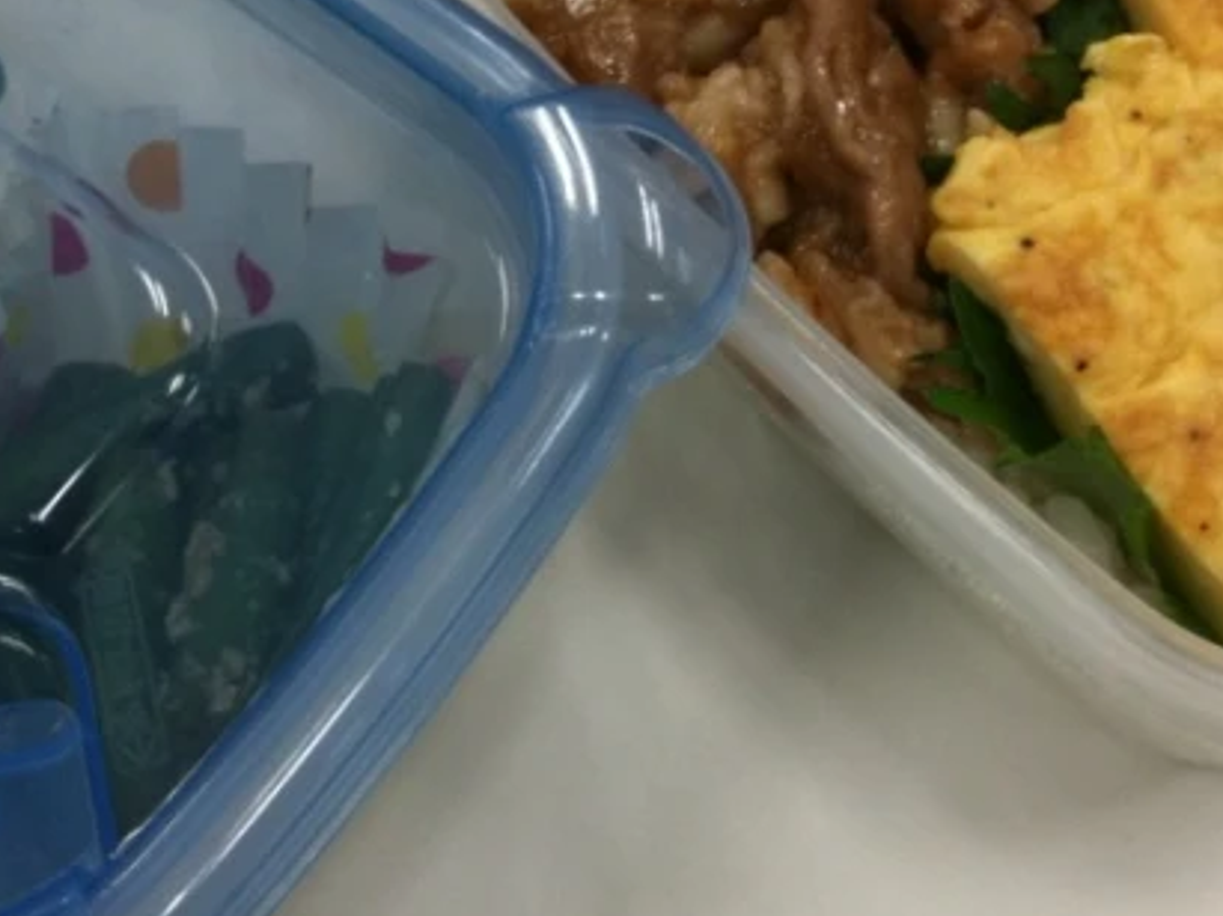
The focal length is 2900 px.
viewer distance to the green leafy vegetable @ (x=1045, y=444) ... 12.5 inches
